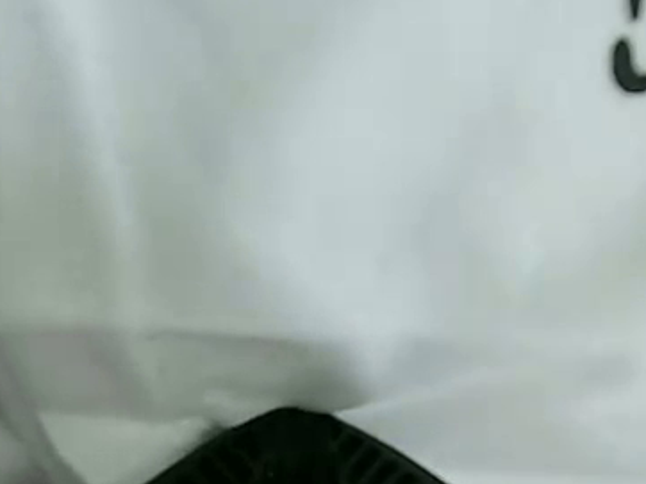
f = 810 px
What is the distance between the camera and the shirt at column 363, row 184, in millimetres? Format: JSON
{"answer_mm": 130}
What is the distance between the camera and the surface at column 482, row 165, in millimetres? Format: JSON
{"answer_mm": 130}
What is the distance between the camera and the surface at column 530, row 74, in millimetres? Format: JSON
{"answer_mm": 125}
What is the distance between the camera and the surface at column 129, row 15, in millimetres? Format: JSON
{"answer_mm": 116}
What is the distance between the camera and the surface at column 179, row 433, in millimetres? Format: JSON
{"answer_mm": 138}
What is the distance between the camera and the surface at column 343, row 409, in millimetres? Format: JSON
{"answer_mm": 140}
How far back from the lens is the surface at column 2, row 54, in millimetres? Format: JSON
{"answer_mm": 115}
